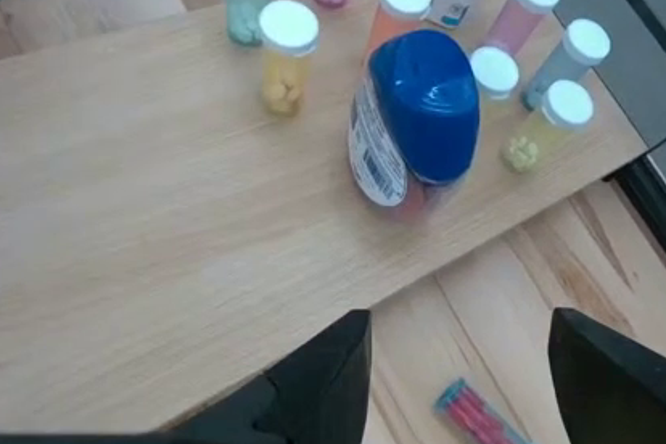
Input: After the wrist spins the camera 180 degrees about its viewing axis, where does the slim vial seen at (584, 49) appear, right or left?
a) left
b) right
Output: a
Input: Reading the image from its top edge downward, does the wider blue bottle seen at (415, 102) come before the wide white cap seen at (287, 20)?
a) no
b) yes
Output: a
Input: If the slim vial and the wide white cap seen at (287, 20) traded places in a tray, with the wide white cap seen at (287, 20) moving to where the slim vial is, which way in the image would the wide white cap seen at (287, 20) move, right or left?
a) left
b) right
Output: b
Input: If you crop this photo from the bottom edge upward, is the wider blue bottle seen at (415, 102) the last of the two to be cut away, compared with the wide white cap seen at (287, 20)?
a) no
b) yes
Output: a
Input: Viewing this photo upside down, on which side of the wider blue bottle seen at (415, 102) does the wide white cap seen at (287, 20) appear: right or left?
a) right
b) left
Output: a
